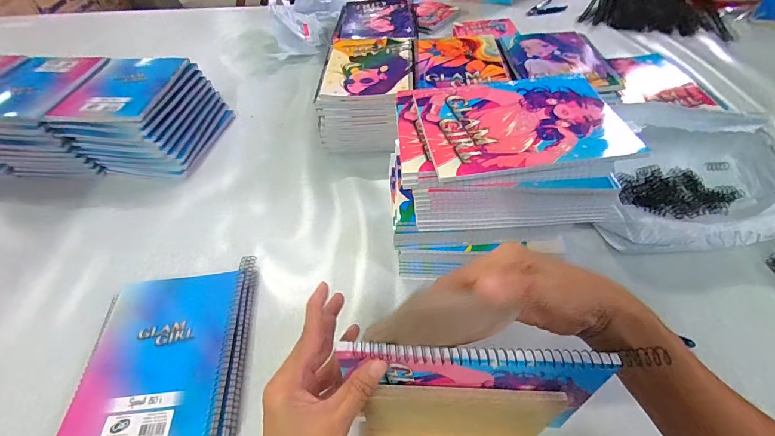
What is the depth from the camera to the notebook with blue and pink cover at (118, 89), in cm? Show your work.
Opposite edges: (45, 118), (190, 62)
True size parallel to the image plane ≈ 26.6 cm
Apparent size = √((190 - 45)² + (118 - 62)²) = 155 px
Focal length ≈ 370 px
Distance from the camera = focal length × true size / apparent size = 370 × 26.6 / 155 = 63.5 cm
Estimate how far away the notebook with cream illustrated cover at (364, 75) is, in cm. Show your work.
Opposite edges: (322, 73), (413, 70)
True size parallel to the image plane ≈ 15.7 cm
Apparent size = √((413 - 322)² + (73 - 70)²) = 91 px
Distance from the camera = focal length × true size / apparent size = 370 × 15.7 / 91 = 63.8 cm
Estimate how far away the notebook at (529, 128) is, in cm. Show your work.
Opposite edges: (424, 137), (629, 126)
True size parallel to the image plane ≈ 21.2 cm
Apparent size = √((629 - 424)² + (137 - 126)²) = 205 px
Distance from the camera = focal length × true size / apparent size = 370 × 21.2 / 205 = 38.3 cm
